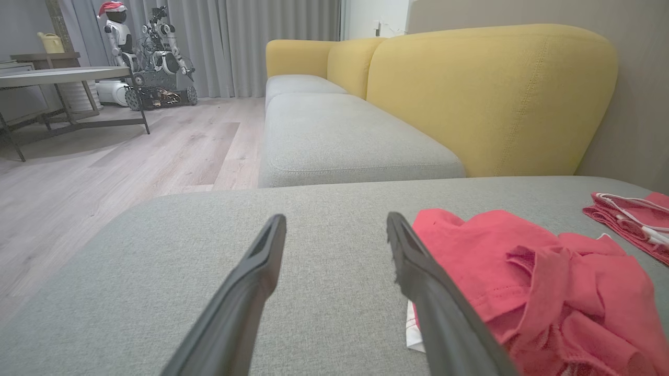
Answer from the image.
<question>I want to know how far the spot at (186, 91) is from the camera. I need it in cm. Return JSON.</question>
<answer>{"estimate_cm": 280.4}</answer>
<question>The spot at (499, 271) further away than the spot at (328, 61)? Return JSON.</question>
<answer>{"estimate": false}</answer>
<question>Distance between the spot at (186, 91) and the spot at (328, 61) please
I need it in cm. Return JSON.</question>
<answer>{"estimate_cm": 161.7}</answer>
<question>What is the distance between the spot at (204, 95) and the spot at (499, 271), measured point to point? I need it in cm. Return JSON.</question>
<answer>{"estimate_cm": 387.6}</answer>
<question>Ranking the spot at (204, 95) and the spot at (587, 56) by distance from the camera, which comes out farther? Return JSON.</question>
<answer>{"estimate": "spot at (204, 95)"}</answer>
